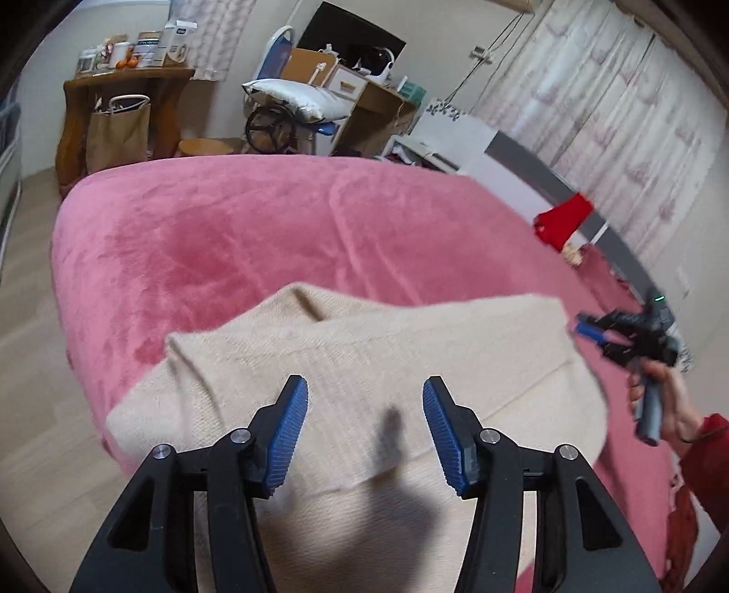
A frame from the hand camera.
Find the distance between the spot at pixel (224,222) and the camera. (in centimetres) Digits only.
23.4
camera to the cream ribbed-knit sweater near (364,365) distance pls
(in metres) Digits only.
0.157
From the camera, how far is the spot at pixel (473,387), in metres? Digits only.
0.178
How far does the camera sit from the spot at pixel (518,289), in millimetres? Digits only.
451
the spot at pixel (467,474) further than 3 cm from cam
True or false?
true
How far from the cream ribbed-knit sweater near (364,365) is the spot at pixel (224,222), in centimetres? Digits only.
19.2
